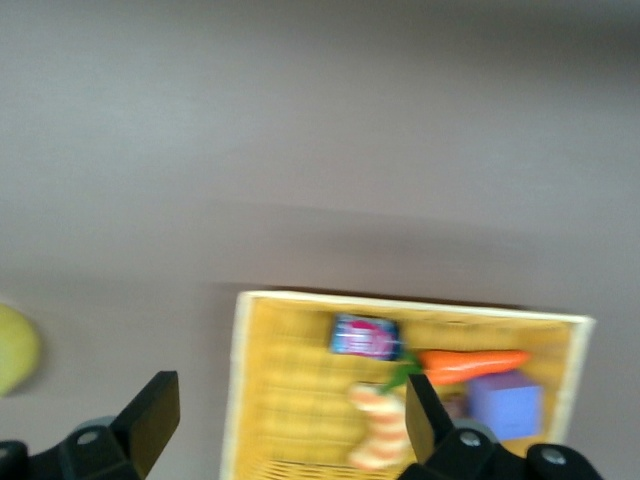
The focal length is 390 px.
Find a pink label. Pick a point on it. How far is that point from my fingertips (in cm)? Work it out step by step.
Where the fingertips would meet: pixel (296, 382), depth ≈ 16.4 cm
Pink label: pixel (365, 338), depth ≈ 43.2 cm
Forward = object depth - fingertip depth = 43.2 - 16.4 = 26.8 cm
Right of the fingertips ≈ 5.9 cm
Down from the fingertips ≈ 4.8 cm
Straight-line distance = √(forward² + right² + down²) = √(26.8² + 5.9² + 4.8²) = 27.9 cm
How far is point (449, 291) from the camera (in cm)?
47.8
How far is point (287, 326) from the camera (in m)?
0.471
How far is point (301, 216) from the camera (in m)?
0.452
